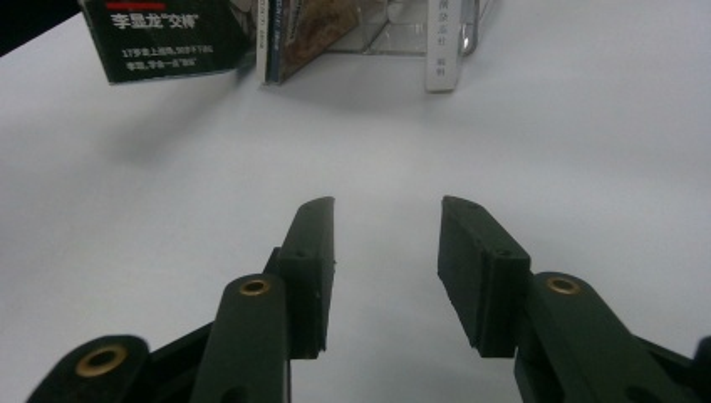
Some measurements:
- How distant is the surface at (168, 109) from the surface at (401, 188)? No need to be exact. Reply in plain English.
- A string stretched from the surface at (401, 188) to the surface at (168, 109) would measure 8 inches.
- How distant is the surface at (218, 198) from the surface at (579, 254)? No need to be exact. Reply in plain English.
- A string stretched from the surface at (579, 254) to the surface at (218, 198) would measure 7 inches.
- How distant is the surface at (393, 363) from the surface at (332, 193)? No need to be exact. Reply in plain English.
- A string stretched from the surface at (332, 193) to the surface at (393, 363) would measure 4 inches.
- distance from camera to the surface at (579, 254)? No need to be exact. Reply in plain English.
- Relative to the camera, the surface at (579, 254) sits at a depth of 6 inches.
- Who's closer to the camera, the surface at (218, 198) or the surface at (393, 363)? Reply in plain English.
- Between the surface at (218, 198) and the surface at (393, 363), the one that comes first in depth is the surface at (393, 363).
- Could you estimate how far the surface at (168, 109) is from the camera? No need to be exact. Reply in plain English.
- In this image, the depth of the surface at (168, 109) is roughly 11 inches.
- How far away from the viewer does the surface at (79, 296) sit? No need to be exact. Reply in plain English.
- Seen from the camera, the surface at (79, 296) lies at a depth of 7 inches.
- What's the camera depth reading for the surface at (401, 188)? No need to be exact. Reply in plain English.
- From the lens, the surface at (401, 188) is about 7 inches away.
